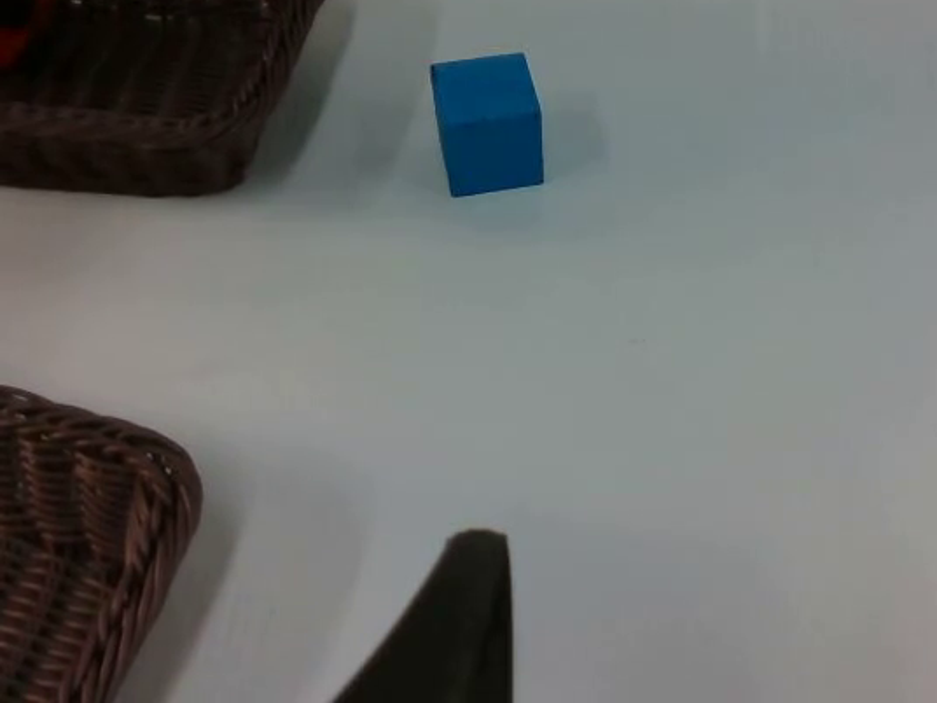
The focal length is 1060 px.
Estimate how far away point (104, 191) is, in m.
0.546
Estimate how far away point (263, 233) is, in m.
0.533
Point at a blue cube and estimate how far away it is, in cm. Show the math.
Pixel: (486, 107)
Edge pixels: (480, 59), (499, 189)
Size in pixels = sqrt((499 - 480)^2 + (189 - 59)^2) = 131 px
Physical size ≈ 6.5 cm
Distance from the camera = focal length * physical size / size in pixels = 1060 * 6.5 / 131 = 52.6 cm
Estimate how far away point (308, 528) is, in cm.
42.6
